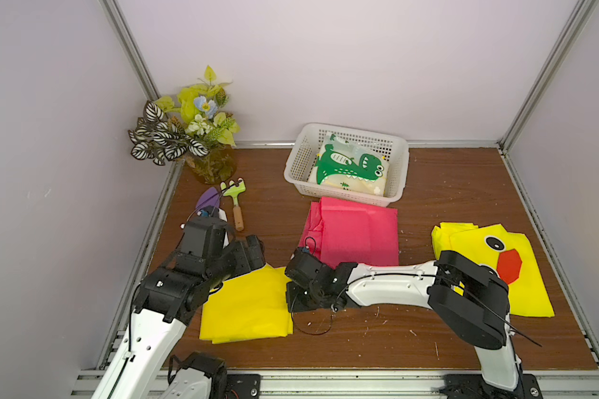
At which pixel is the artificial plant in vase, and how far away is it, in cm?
(196, 125), 96.7 cm
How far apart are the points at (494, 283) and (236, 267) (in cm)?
44.8
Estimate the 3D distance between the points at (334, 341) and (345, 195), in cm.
38.9
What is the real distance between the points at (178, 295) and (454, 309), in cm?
38.4
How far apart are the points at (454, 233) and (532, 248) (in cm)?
21.5
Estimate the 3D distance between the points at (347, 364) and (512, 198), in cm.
73.2
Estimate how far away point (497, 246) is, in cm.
96.1
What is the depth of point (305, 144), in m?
1.14
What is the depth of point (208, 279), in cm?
54.0
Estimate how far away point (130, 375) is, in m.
0.43
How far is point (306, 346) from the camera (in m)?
0.82
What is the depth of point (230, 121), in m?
0.99
